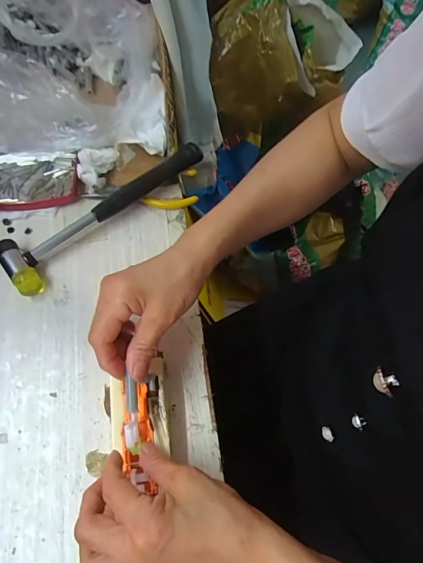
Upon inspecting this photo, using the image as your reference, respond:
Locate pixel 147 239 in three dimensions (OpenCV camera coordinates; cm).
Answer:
(-6.8, -4.2, 39.6)

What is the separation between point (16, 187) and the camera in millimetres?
428

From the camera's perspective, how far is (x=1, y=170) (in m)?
0.44

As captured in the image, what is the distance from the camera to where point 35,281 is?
1.180 ft

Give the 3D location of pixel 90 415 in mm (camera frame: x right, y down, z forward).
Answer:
(-105, 117, 310)

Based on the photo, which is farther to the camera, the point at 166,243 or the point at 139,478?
the point at 166,243

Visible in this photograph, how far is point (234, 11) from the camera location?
38.18 inches

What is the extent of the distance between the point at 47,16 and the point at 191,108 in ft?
0.68

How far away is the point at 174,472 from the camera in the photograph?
0.23 metres

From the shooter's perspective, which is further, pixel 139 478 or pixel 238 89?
pixel 238 89

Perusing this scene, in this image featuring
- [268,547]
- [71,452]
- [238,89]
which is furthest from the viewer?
[238,89]

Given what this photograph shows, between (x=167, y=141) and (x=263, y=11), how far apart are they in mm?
557

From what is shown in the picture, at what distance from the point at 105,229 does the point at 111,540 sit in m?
0.29

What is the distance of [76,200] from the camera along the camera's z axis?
416 mm

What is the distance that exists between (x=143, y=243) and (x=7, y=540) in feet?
0.93

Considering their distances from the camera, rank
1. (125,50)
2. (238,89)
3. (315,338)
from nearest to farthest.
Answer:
(315,338), (125,50), (238,89)

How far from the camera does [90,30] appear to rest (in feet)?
1.57

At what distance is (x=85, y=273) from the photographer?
37.7 centimetres

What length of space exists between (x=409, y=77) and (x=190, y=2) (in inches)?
10.81

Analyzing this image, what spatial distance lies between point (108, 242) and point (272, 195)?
0.17m

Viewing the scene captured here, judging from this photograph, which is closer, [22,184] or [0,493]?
[0,493]

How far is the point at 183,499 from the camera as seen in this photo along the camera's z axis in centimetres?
21.6

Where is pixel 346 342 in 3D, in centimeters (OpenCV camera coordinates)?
(13.0, 6.2, 36.9)
